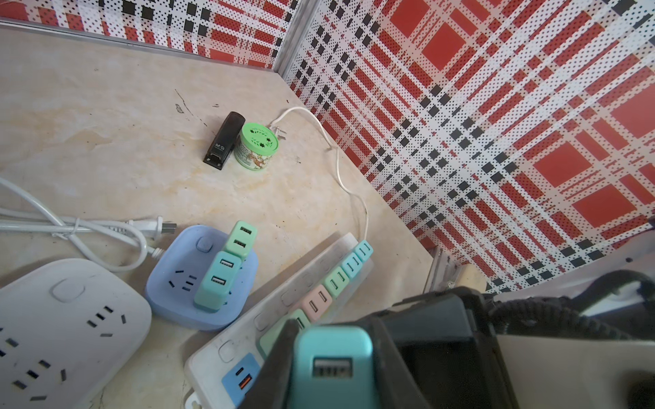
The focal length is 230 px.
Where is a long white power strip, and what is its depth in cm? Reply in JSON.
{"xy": [304, 269], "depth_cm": 33.4}
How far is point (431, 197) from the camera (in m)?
0.67
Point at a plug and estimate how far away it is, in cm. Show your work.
Pixel: (332, 364)
Endpoints: (292, 367), (373, 367)
Apparent size = 373 - 292 = 81 px
True size ≈ 2.5 cm
Depth = focal length * true size / apparent size = 230 * 2.5 / 81 = 7.1 cm
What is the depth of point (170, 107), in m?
0.40
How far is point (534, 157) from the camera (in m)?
0.52
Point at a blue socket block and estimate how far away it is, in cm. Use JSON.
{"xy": [177, 282], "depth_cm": 23.7}
